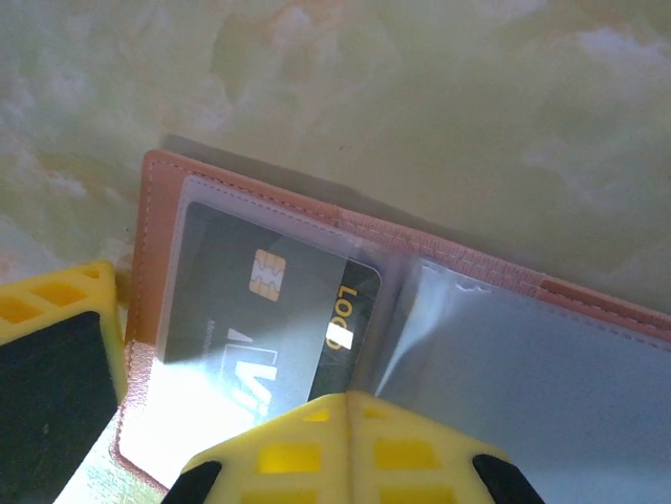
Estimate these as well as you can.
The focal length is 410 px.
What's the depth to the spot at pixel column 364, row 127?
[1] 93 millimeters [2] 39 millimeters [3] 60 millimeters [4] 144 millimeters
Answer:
1
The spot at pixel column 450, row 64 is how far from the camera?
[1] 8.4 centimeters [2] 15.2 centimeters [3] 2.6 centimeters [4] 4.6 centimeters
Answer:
1
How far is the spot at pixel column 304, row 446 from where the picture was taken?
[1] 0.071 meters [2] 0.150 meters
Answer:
1
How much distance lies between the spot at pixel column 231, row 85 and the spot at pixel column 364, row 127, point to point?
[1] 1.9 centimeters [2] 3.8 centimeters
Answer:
2
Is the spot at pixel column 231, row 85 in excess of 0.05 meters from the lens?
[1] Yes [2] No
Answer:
1
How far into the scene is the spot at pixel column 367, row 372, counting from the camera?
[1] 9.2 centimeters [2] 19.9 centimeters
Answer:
1
